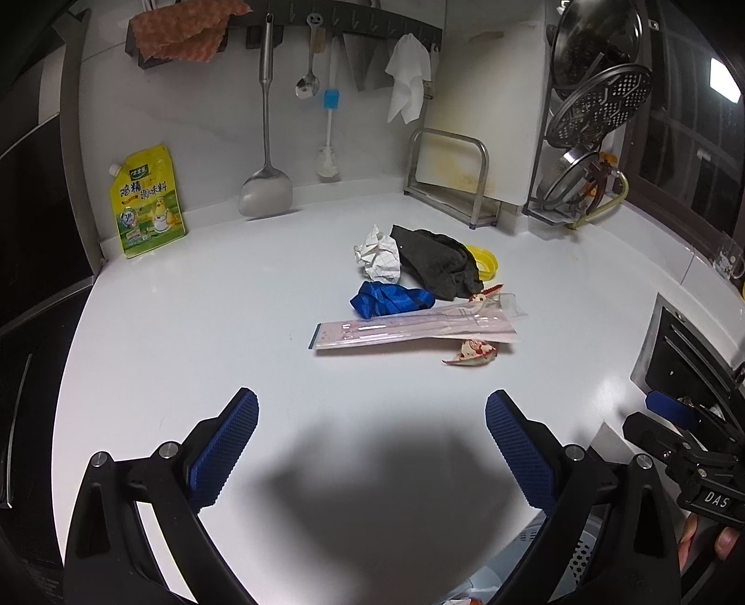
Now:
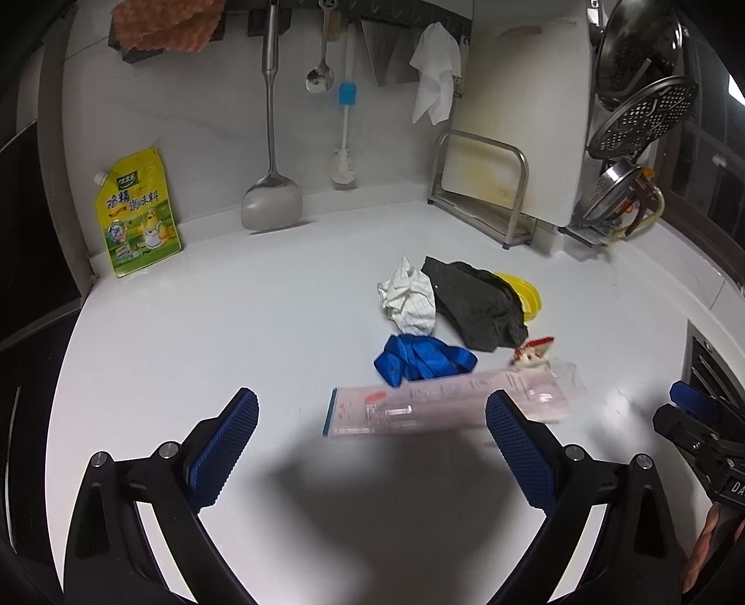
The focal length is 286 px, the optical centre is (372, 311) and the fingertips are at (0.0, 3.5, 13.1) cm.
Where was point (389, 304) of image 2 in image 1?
[362, 260]
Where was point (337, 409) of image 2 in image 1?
[321, 334]
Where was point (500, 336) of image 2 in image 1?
[458, 287]
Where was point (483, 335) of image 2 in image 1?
[441, 284]
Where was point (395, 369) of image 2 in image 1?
[367, 303]
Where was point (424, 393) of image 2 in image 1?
[390, 321]
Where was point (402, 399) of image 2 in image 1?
[372, 324]
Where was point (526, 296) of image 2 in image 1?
[484, 260]
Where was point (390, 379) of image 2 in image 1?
[363, 311]
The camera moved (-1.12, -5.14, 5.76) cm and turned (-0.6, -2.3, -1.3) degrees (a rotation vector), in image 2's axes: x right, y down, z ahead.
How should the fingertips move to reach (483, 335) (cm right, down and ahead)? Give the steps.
Same point in image 1: (441, 284)
Lens distortion: small
Without the rotation = (441, 284) rotated by (0.6, 2.3, 1.3) degrees = (454, 282)
Parallax in y = 282 - 335 = -53 px
Pixels from centre = 282 - 311 = -29 px
Depth = (focal length * move down - pixels from centre * move ahead) / parallax = (286 * (-5.14) - (-29) * 5.76) / (-53) = (-1470.04 - (-167.04)) / (-53) = -1303 / (-53) = 24.6 cm
Right of the camera: about 10.0 cm
Down from the camera: about 2.2 cm
Offset = (right, down, depth) - fingertips = (10.0, 2.2, 24.6) - (0.0, 3.5, 13.1) = (10.0, -1.3, 11.5) cm
If I closed now, would that point be between the fingertips? no
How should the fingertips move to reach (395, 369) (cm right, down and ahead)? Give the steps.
Same point in image 1: (367, 303)
Lens distortion: small
Without the rotation = (367, 303) rotated by (0.6, 2.3, 1.3) degrees = (379, 300)
Parallax in y = 300 - 369 = -69 px
Pixels from centre = 300 - 311 = -11 px
Depth = (focal length * move down - pixels from centre * move ahead) / parallax = (286 * (-5.14) - (-11) * 5.76) / (-69) = (-1470.04 - (-63.36)) / (-69) = -1406.68 / (-69) = 20.4 cm
Right of the camera = (x - centre x) * depth / focal length = (395 - 372) * 20.4 / 286 = 1.6 cm
Down from the camera = (y - centre y) * depth / focal length = (369 - 311) * 20.4 / 286 = 4.1 cm
Offset = (right, down, depth) - fingertips = (1.6, 4.1, 20.4) - (0.0, 3.5, 13.1) = (1.6, 0.6, 7.3) cm
If I closed now, would that point be between the fingertips? no
